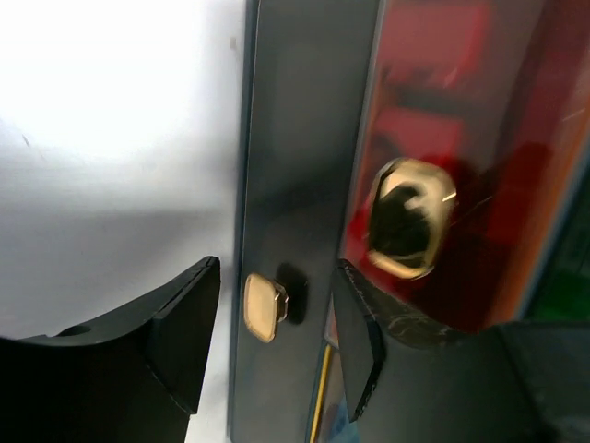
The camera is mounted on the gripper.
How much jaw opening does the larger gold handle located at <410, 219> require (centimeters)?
3.0 centimeters
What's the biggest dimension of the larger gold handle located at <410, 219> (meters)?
0.044 meters
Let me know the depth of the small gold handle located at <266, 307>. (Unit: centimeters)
20.4 centimeters
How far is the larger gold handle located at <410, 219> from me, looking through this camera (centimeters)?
13.1 centimeters
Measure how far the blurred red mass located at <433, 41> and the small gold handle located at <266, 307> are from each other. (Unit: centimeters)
14.9 centimeters
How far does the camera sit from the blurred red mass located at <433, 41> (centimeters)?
12.5 centimeters
